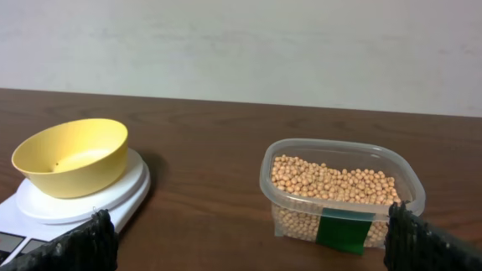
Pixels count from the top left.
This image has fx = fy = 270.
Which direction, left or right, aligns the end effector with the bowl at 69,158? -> left
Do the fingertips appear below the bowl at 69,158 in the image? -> yes
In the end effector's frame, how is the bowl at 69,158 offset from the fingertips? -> left 0.229 m, down 0.093 m and forward 0.232 m
